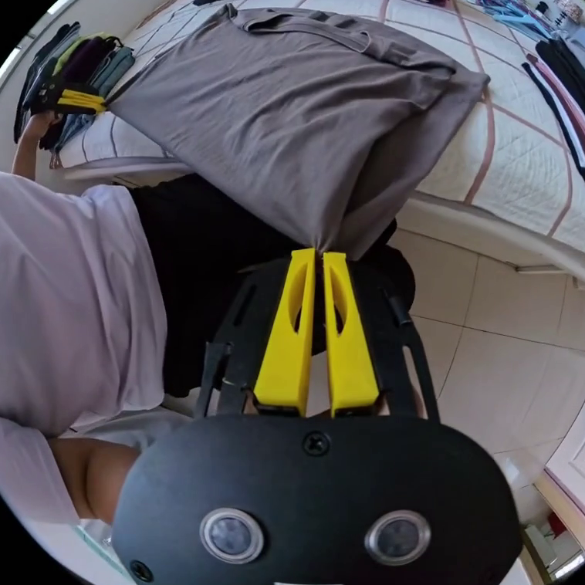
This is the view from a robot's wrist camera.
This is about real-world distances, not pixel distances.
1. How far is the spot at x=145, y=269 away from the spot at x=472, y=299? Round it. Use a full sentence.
Measured point to point, the spot at x=145, y=269 and the spot at x=472, y=299 are 104 centimetres apart.
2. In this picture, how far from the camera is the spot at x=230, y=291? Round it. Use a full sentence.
The spot at x=230, y=291 lies at roughly 35 centimetres from the camera.
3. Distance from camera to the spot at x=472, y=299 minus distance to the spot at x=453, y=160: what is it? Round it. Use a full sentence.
Seen from the camera, the spot at x=472, y=299 lies further off than the spot at x=453, y=160 by about 48 centimetres.
